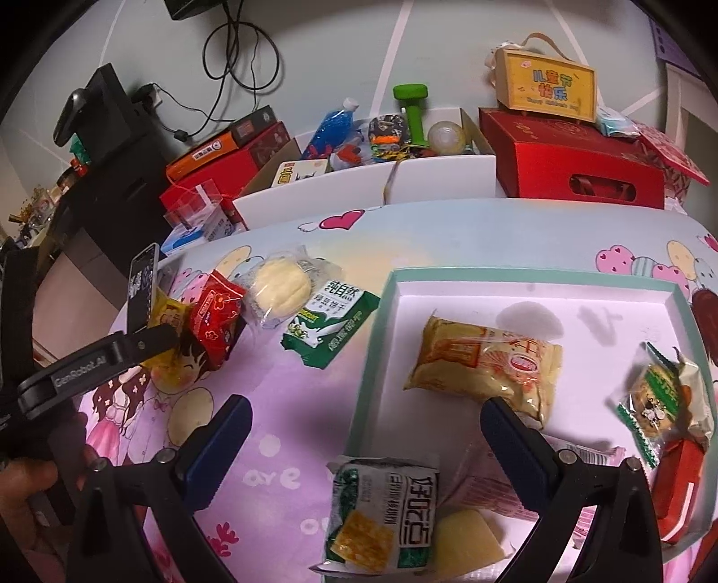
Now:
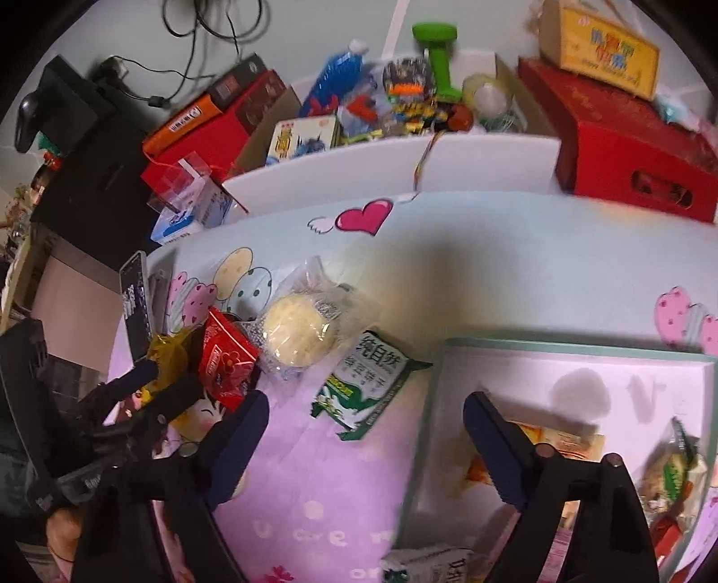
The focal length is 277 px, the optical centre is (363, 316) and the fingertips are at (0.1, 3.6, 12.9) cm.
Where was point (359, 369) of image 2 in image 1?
[325, 301]
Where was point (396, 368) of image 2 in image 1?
[355, 296]
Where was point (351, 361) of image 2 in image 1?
[319, 297]
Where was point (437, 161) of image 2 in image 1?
[401, 181]
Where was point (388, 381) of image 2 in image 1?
[348, 305]
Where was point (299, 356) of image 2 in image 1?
[277, 301]
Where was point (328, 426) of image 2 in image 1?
[295, 362]
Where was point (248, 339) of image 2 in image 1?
[238, 287]
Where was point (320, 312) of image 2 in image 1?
[299, 265]
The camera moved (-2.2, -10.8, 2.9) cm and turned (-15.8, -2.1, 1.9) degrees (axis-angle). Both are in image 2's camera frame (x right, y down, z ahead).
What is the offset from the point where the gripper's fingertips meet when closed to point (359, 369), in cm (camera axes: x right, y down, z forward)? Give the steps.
Same point in image 1: (325, 301)
Lens distortion: small
Corrected for the turn = (325, 301) rotated by (15.8, 2.1, -1.9) degrees = (332, 223)
Parallax in y = 223 − 369 = -146 px
Pixels from centre = 223 − 316 = -93 px
Depth = (focal length × move down − pixels from centre × move ahead) / parallax = (277 × (-10.8) − (-93) × 2.9) / (-146) = (-2991.6 − (-269.7)) / (-146) = -2721.9 / (-146) = 18.6 cm
Right of the camera = (x − centre x) × depth / focal length = (359 − 363) × 18.6 / 277 = -0.3 cm
Down from the camera = (y − centre y) × depth / focal length = (369 − 316) × 18.6 / 277 = 3.6 cm
From the fingertips = (right, down, depth) − fingertips = (-0.3, 3.6, 18.6) − (0.1, 3.6, 12.9) = (-0.4, 0.0, 5.7) cm
Would the fingertips close on that exact spot? no
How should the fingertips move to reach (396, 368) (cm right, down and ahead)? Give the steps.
Same point in image 1: (355, 296)
Lens distortion: small
Corrected for the turn = (355, 296) rotated by (15.8, 2.1, -1.9) degrees = (363, 216)
Parallax in y = 216 − 368 = -152 px
Pixels from centre = 216 − 316 = -100 px
Depth = (focal length × move down − pixels from centre × move ahead) / parallax = (277 × (-10.8) − (-100) × 2.9) / (-152) = (-2991.6 − (-290)) / (-152) = -2701.6 / (-152) = 17.8 cm
Right of the camera = (x − centre x) × depth / focal length = (396 − 363) × 17.8 / 277 = 2.1 cm
Down from the camera = (y − centre y) × depth / focal length = (368 − 316) × 17.8 / 277 = 3.3 cm
From the fingertips = (right, down, depth) − fingertips = (2.1, 3.3, 17.8) − (0.1, 3.6, 12.9) = (2.0, -0.3, 4.9) cm
Would the fingertips close on that exact spot? no
